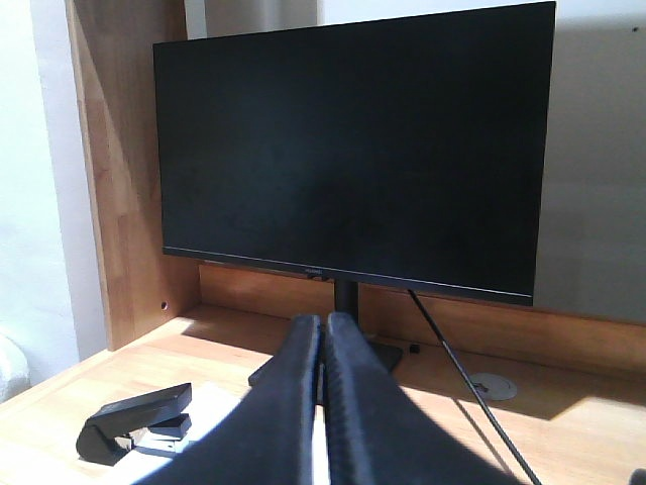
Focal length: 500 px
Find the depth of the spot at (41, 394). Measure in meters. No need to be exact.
0.67 meters
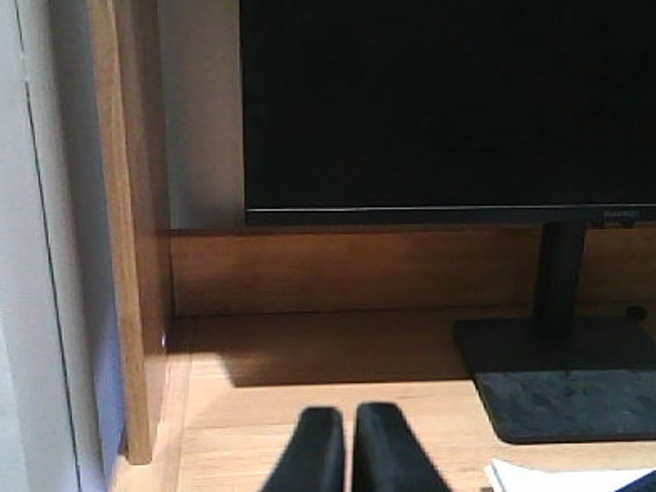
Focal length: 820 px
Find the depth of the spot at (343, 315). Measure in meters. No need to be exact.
0.74 meters
